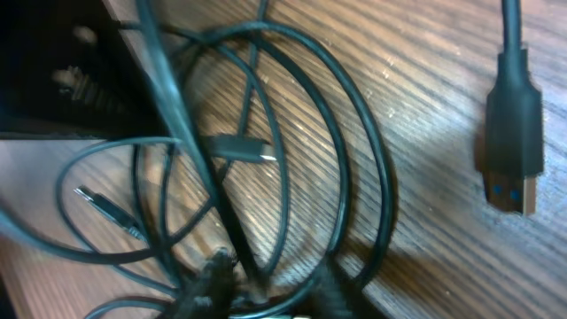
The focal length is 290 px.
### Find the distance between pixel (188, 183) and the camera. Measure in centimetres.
16.6 centimetres.

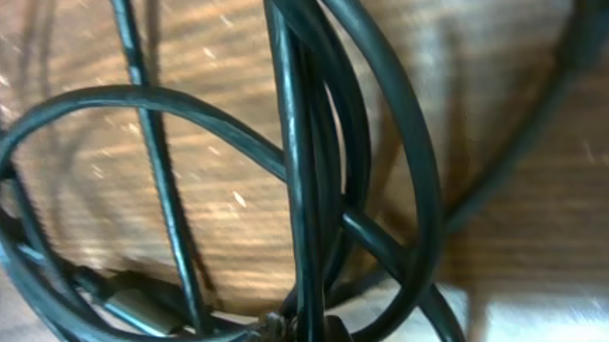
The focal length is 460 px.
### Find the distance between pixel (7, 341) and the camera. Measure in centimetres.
21.2 centimetres.

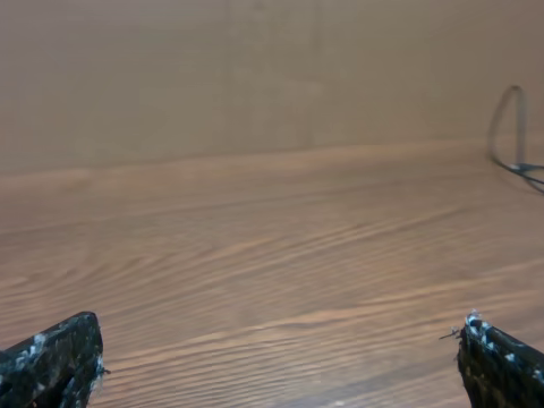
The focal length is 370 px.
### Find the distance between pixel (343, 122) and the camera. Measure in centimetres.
67.3 centimetres.

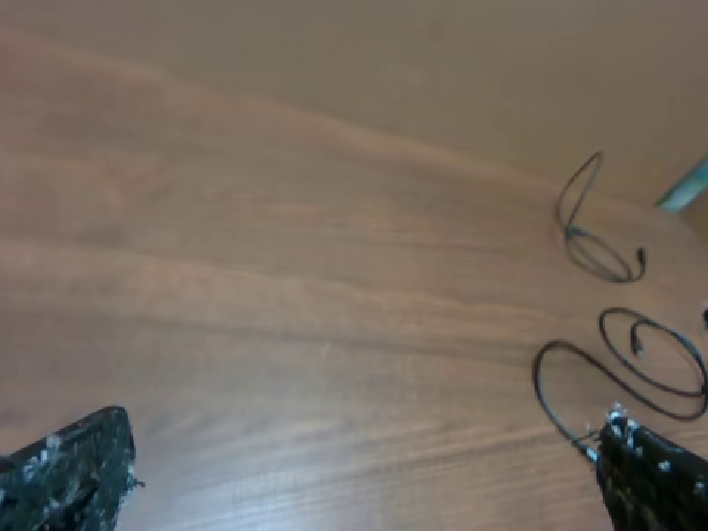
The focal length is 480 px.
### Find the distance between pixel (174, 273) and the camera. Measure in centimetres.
46.3 centimetres.

